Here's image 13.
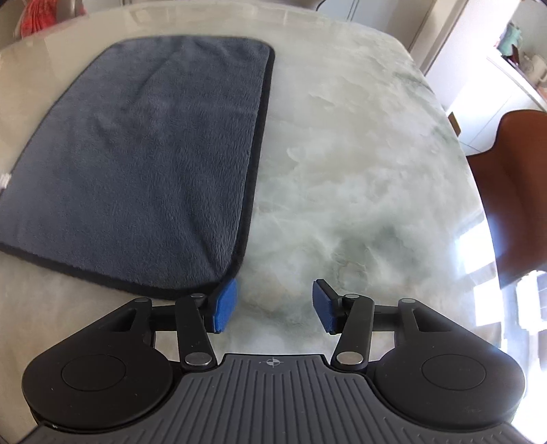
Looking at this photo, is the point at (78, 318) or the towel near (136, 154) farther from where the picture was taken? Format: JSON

{"value": "towel near (136, 154)"}

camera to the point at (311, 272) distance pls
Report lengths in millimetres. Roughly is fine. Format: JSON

{"value_mm": 186}

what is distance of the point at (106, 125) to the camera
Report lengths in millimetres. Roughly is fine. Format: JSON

{"value_mm": 204}

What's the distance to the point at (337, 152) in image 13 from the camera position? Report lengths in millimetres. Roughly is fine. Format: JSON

{"value_mm": 243}

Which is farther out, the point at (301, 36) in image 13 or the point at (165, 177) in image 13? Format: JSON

{"value": "point at (301, 36) in image 13"}

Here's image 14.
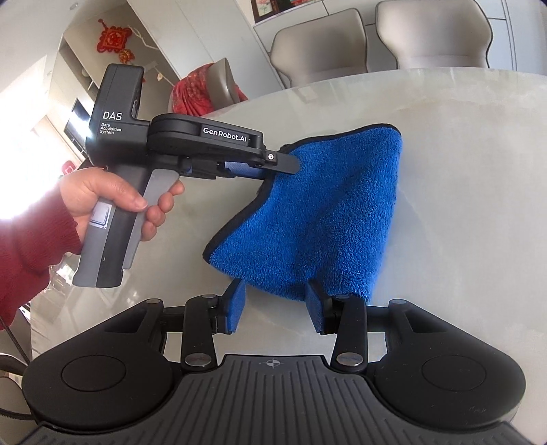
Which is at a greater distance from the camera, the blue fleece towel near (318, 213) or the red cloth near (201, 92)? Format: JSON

{"value": "red cloth"}

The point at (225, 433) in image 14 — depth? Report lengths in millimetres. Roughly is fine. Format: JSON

{"value_mm": 35}

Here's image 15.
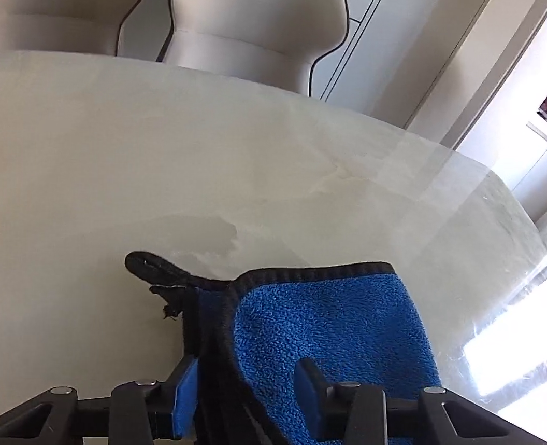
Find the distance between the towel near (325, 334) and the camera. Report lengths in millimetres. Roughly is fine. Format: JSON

{"value_mm": 194}

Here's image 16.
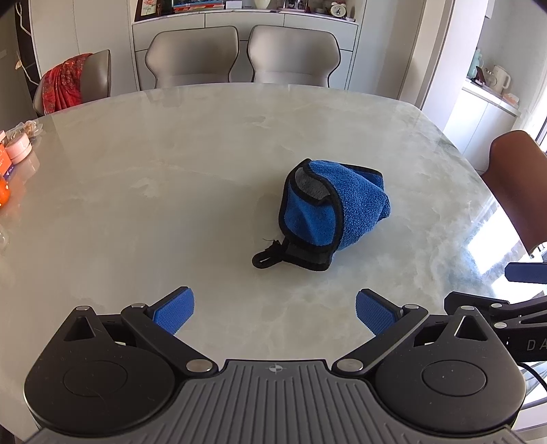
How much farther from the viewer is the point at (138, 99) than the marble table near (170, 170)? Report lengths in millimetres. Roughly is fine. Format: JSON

{"value_mm": 201}

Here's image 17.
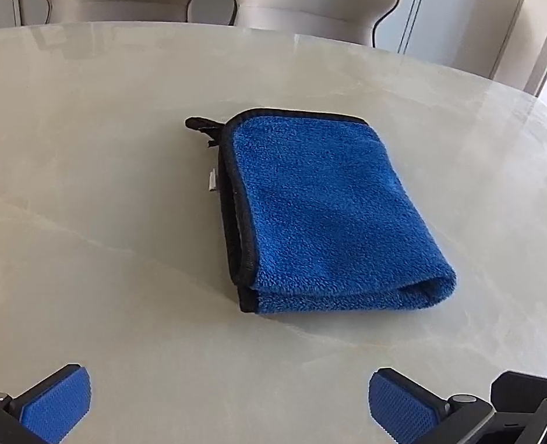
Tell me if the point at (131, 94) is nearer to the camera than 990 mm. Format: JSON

{"value": true}

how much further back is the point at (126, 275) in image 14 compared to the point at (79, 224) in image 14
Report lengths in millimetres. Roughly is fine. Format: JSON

{"value_mm": 196}

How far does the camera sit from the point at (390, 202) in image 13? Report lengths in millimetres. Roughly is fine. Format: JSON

{"value_mm": 227}

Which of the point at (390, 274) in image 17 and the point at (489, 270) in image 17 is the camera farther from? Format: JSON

{"value": "point at (489, 270) in image 17"}

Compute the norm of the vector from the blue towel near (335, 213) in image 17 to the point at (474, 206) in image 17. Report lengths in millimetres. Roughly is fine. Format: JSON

{"value_mm": 177}

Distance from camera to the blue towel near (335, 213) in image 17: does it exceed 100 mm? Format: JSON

{"value": true}

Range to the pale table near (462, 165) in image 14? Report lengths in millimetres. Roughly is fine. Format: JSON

{"value_mm": 214}

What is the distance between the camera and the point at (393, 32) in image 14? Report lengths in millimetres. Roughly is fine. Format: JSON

{"value_mm": 686}

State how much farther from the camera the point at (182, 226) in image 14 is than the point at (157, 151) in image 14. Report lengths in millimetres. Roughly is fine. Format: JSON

{"value_mm": 201}

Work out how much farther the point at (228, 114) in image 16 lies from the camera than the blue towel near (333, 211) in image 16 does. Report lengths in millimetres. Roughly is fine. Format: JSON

{"value_mm": 263}

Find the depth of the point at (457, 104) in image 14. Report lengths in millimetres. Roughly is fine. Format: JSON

{"value_mm": 274}

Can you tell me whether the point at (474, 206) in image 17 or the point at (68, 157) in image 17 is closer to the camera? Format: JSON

{"value": "point at (68, 157) in image 17"}

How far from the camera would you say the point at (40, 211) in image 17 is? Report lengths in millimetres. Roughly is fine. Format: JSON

{"value_mm": 287}

